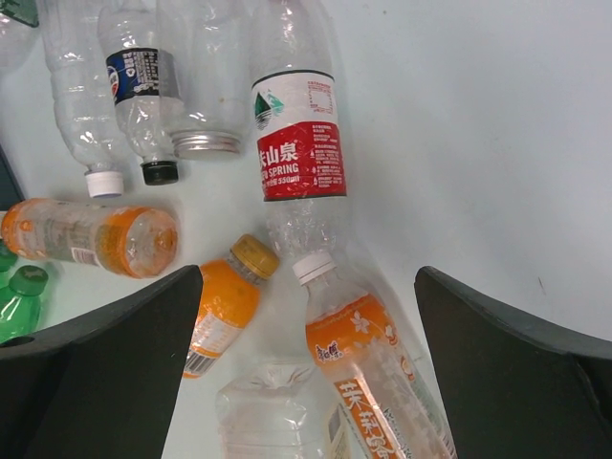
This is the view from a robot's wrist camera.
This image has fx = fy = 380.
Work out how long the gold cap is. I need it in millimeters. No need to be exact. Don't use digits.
thirty-seven millimetres
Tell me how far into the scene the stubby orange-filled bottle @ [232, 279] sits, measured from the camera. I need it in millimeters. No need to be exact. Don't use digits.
two hundred ninety millimetres
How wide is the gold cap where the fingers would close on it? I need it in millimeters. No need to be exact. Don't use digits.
twenty-two millimetres
